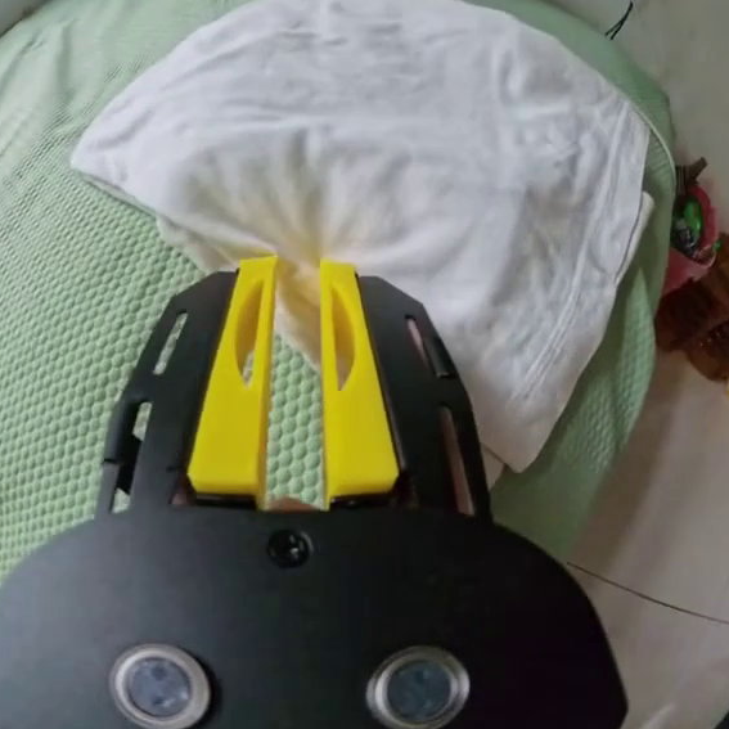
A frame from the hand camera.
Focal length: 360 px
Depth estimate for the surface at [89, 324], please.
Estimated at 6.2 inches.
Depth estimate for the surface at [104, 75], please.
Estimated at 9.4 inches.
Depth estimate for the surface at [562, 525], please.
Estimated at 7.3 inches.
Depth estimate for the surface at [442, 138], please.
Estimated at 6.4 inches.
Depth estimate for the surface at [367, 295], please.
Estimated at 4.0 inches.
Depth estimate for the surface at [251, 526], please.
Estimated at 2.1 inches.
